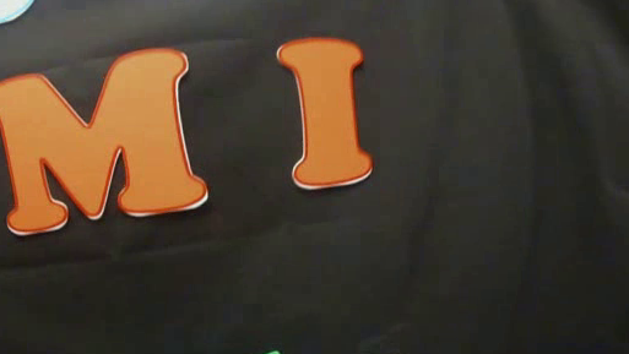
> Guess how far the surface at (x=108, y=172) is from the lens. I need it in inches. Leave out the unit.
22.6
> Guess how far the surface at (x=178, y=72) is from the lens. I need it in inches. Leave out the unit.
23.6
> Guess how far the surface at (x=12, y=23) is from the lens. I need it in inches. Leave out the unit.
19.4
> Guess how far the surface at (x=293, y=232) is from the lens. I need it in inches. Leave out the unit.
27.5
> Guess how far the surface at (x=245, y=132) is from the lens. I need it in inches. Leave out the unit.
25.6
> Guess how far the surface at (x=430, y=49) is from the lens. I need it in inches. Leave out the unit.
30.3
